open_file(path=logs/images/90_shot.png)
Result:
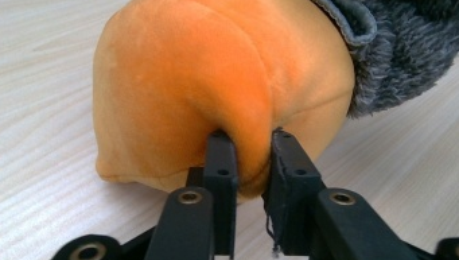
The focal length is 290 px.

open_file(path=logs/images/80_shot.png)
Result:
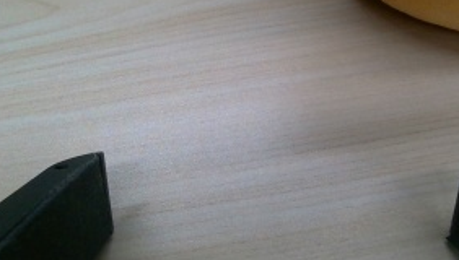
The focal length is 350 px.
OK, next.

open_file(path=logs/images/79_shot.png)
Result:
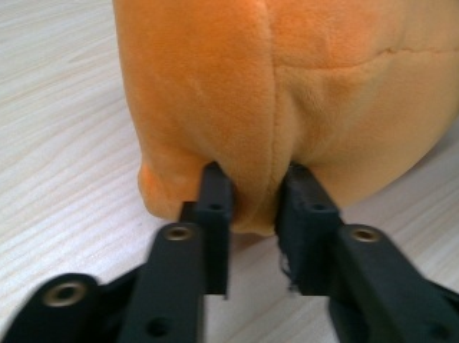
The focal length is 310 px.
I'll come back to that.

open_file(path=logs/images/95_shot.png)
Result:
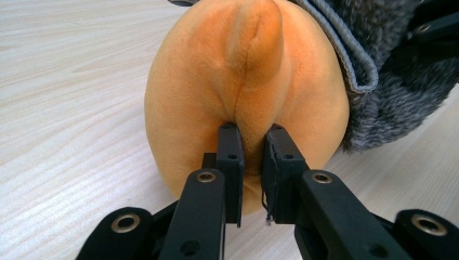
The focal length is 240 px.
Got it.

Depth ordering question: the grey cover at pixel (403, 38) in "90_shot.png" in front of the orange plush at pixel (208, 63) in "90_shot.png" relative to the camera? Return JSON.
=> {"result": false}
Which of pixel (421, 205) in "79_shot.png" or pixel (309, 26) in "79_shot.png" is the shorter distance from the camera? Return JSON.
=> {"result": "pixel (309, 26) in \"79_shot.png\""}
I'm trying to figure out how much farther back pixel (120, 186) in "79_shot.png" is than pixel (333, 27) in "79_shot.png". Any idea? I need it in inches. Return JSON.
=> {"result_in": 3}
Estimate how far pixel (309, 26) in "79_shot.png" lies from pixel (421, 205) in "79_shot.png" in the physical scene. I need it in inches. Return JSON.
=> {"result_in": 4}
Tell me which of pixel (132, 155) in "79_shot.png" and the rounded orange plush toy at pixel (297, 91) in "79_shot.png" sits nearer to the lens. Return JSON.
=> {"result": "rounded orange plush toy at pixel (297, 91) in \"79_shot.png\""}
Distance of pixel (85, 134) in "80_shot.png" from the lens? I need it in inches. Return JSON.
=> {"result_in": 5}
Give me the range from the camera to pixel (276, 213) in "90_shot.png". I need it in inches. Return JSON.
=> {"result_in": 3}
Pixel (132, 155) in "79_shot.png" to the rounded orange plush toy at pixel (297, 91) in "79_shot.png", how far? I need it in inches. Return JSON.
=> {"result_in": 4}
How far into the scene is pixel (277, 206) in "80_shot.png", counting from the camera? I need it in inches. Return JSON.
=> {"result_in": 4}
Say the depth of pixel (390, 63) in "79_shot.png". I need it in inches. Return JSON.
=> {"result_in": 4}
